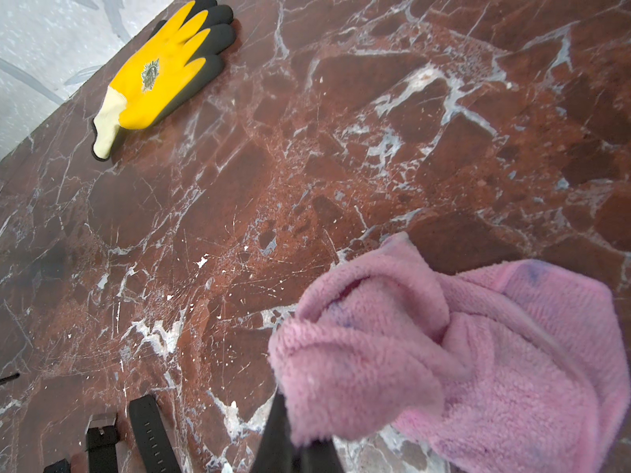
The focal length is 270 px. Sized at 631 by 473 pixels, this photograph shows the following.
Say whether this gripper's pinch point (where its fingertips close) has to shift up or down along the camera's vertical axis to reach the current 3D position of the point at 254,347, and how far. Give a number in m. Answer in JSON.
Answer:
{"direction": "down", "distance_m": 0.032}

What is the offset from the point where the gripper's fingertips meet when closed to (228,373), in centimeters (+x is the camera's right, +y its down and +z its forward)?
(-6.5, 5.4, 11.9)

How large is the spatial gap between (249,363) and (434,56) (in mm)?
266

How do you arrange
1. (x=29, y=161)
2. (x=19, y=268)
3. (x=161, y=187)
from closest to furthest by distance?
(x=161, y=187), (x=19, y=268), (x=29, y=161)

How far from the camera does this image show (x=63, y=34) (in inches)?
16.14

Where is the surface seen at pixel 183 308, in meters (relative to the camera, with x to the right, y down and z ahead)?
(-0.129, 0.065, 0.246)

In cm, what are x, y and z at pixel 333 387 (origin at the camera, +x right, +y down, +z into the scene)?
(0.4, 3.7, 7.1)

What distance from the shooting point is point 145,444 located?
8.02 inches

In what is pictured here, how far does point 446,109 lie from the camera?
20.0cm

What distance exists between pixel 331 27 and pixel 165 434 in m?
0.373

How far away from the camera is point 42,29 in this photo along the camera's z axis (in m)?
0.398

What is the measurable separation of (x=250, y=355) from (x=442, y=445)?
13.7 centimetres

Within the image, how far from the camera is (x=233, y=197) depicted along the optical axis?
0.837ft

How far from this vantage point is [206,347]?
22.7cm

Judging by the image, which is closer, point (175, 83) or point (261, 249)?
point (261, 249)

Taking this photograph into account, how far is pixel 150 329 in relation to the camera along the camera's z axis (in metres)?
0.256

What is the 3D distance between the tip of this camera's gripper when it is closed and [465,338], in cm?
9.9

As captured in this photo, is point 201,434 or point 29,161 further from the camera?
point 29,161

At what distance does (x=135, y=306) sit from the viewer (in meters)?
0.271

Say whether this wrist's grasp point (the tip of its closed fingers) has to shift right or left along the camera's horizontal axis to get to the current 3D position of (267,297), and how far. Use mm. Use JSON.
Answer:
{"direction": "left", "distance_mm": 33}

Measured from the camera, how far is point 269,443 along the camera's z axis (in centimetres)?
6.5

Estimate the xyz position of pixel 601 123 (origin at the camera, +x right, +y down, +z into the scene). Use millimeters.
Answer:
(162, -60, 166)

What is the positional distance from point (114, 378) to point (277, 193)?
24.8 centimetres

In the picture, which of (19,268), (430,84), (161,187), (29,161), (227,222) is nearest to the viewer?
(430,84)

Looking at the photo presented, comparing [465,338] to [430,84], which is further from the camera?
[430,84]

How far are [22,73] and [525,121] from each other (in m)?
0.741

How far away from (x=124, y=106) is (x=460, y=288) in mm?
419
